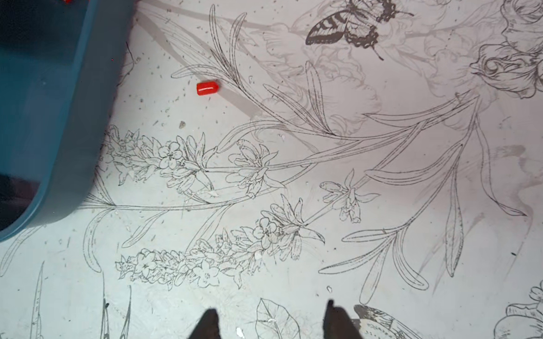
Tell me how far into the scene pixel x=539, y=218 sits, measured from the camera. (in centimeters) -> 24 cm
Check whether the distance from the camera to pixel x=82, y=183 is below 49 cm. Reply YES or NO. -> YES
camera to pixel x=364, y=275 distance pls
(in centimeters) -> 25 cm
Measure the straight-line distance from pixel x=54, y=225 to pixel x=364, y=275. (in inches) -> 10 in
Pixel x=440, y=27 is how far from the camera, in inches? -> 10 in
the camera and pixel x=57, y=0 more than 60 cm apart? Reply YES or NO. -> NO
